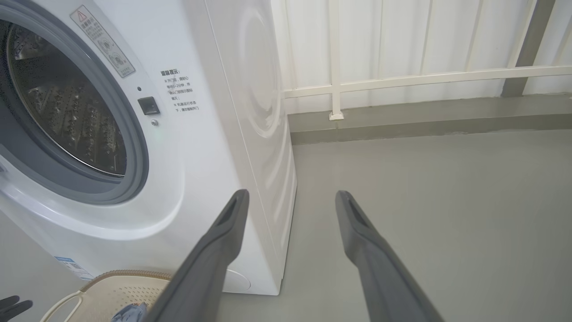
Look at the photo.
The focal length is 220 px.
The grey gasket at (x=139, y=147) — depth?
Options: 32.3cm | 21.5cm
32.3cm
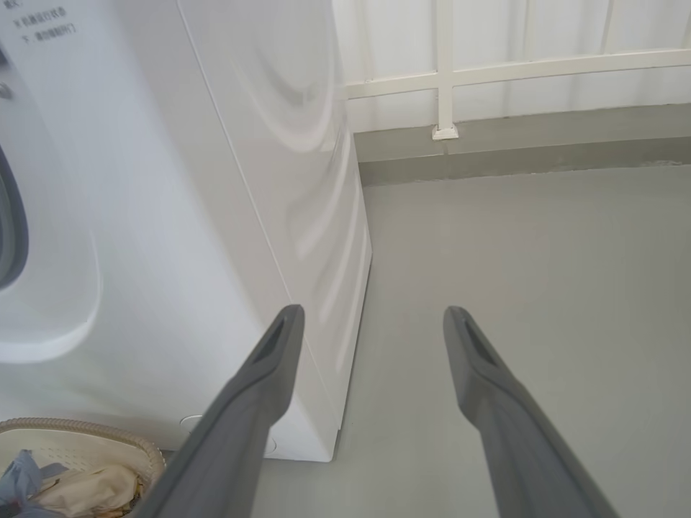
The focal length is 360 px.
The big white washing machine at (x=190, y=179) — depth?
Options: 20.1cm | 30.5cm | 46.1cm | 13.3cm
20.1cm
